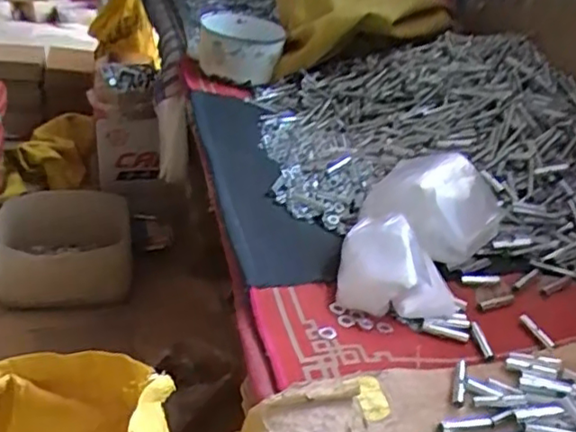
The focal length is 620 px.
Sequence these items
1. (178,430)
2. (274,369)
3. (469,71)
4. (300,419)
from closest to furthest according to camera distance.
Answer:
(300,419), (274,369), (469,71), (178,430)

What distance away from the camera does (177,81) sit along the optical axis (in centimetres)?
108.2

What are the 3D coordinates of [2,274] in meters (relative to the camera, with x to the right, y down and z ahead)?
(-0.557, 0.113, 1.202)

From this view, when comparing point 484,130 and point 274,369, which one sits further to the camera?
point 484,130

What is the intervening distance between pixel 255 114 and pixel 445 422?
55.4cm

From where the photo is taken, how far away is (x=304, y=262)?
24.55 inches

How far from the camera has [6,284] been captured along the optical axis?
1.206m

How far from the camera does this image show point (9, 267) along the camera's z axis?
1187 mm

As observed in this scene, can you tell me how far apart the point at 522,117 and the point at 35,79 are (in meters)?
1.322

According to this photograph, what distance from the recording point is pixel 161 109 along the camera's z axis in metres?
1.035

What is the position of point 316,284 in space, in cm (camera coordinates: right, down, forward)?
(2.7, 6.7, 59.8)

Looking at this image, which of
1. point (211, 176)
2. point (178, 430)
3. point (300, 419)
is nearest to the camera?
point (300, 419)

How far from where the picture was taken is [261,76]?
1003 millimetres

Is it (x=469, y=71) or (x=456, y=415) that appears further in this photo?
(x=469, y=71)

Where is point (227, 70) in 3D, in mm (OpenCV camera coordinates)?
(-93, -223, 948)

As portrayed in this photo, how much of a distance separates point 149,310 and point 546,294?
0.883 metres

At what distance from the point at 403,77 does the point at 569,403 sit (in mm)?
528

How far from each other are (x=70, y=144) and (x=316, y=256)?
41.00 inches

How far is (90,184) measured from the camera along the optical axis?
143.0cm

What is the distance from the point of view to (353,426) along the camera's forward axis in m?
0.464

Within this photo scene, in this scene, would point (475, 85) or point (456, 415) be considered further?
point (475, 85)

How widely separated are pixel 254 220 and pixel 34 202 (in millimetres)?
704

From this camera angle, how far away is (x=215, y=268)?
4.171ft
